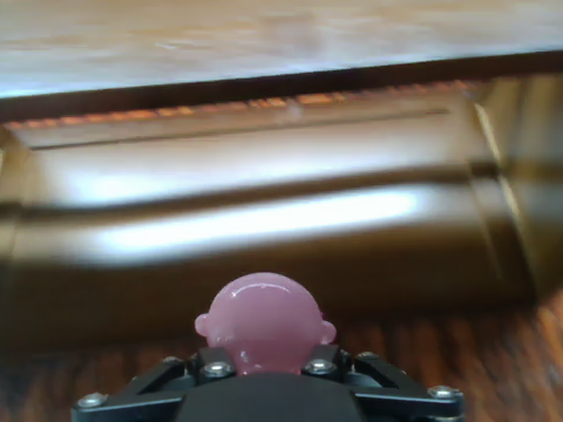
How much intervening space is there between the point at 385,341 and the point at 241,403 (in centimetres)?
26.3

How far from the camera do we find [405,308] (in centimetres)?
37.7

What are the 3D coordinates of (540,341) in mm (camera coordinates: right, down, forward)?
(178, 90, 369)

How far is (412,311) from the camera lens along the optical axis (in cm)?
37.7

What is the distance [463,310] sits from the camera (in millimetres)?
378

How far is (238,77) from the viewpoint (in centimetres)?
16.3

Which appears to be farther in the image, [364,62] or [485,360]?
[485,360]

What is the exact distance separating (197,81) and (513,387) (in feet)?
1.005

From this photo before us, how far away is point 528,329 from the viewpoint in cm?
37.3

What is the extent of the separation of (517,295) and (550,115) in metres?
0.126

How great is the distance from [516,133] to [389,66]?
257mm

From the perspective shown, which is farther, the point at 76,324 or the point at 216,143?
the point at 216,143

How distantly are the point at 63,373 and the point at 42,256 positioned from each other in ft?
0.283

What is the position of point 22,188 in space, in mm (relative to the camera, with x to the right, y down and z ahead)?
(-204, -18, 419)

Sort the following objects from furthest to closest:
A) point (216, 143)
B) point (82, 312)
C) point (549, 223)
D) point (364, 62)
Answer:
point (216, 143) > point (82, 312) > point (549, 223) > point (364, 62)

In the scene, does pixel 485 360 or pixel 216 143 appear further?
pixel 216 143

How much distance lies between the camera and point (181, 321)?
0.371 m

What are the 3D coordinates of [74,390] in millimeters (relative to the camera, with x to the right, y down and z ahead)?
(-141, 122, 363)

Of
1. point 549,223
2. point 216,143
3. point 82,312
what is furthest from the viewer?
point 216,143

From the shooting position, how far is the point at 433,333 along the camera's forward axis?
374 mm

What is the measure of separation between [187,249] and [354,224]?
0.127m

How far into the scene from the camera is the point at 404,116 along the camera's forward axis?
0.445 metres

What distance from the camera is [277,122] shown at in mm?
446
